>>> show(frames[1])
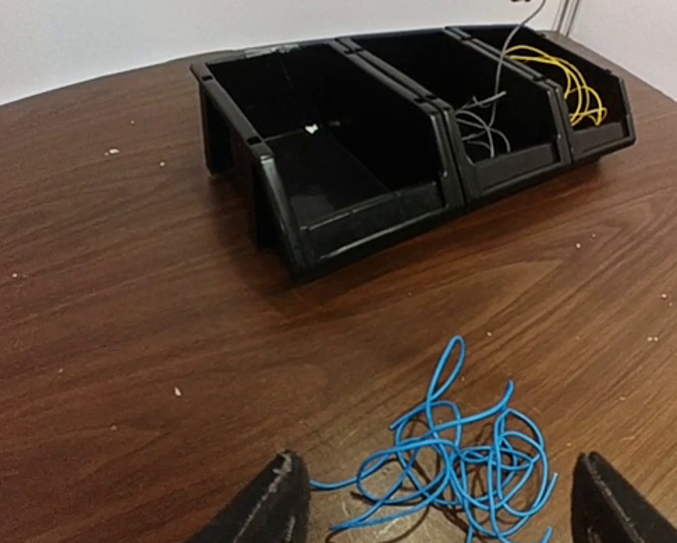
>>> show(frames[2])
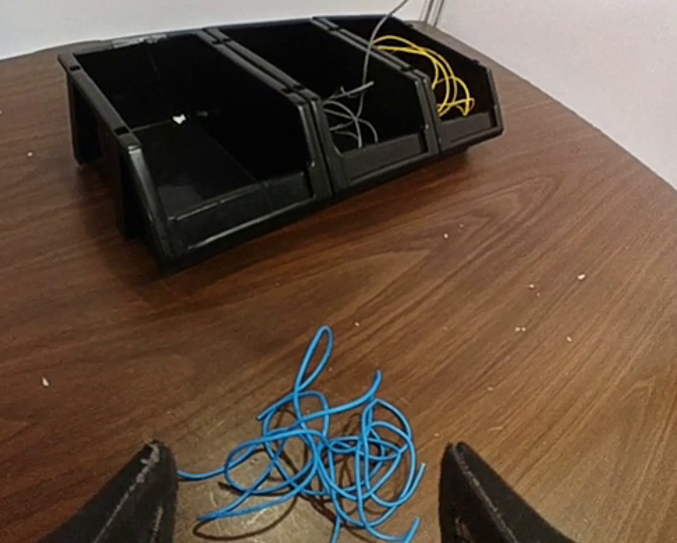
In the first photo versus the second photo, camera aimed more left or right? Left
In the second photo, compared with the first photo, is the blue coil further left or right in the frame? Left
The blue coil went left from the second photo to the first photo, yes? No
